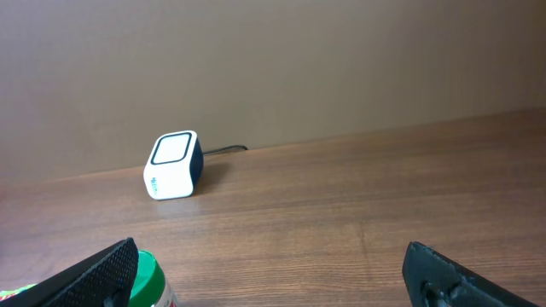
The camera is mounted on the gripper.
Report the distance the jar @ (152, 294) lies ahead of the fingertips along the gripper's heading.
8.5 cm in the pointing direction.
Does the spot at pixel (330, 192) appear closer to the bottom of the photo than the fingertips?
No.
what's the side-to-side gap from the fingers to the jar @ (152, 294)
Should be 9.8 cm to the left.
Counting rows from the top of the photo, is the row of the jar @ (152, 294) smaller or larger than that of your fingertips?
The row number is larger for the jar @ (152, 294).
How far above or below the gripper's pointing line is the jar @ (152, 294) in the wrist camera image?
Estimate: 13.0 cm down.
